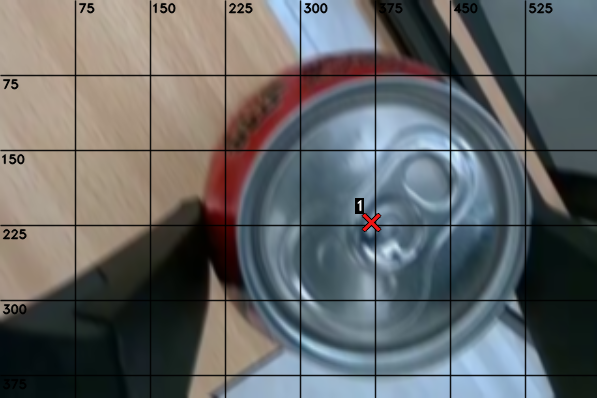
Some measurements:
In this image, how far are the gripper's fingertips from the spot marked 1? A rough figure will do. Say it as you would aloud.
Fifteen millimetres
